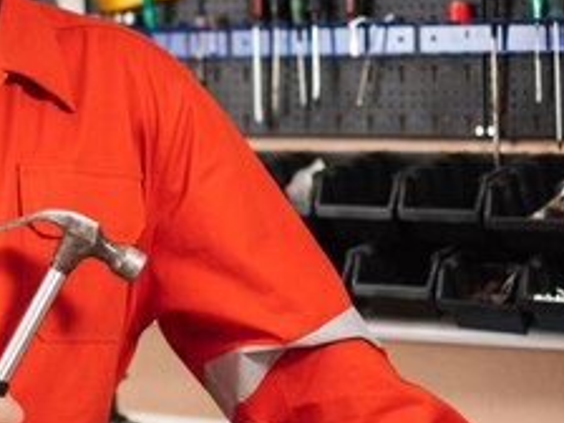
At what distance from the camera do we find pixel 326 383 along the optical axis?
7.47 ft

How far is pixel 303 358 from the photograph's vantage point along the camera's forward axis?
2.30m

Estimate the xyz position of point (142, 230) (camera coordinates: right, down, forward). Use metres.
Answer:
(-0.16, 0.02, 2.27)

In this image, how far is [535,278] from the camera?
303 centimetres

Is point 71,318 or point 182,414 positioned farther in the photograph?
point 182,414

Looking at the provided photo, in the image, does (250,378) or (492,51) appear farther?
(492,51)

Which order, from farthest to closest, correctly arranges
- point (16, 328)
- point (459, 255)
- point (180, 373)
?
point (180, 373) → point (459, 255) → point (16, 328)

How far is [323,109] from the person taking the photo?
349cm

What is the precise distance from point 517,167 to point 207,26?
27.7 inches

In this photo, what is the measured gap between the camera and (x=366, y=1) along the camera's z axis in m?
3.43

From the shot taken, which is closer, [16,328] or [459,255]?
[16,328]

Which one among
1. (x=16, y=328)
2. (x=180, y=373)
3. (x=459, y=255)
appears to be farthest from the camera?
(x=180, y=373)

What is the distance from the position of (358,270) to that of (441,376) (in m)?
0.42

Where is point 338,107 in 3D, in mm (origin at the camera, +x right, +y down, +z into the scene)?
(100, -186, 3481)

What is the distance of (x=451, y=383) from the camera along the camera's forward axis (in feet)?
11.4

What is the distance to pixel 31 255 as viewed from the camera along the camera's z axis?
2158 mm

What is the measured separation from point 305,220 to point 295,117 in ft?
1.17

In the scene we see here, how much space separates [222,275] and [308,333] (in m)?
0.13

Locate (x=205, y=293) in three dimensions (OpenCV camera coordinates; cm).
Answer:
(-9, 10, 232)

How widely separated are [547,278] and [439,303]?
0.17 m

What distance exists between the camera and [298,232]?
2356 mm

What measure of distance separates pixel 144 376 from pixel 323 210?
0.76 metres

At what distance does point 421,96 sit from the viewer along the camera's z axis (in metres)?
3.41
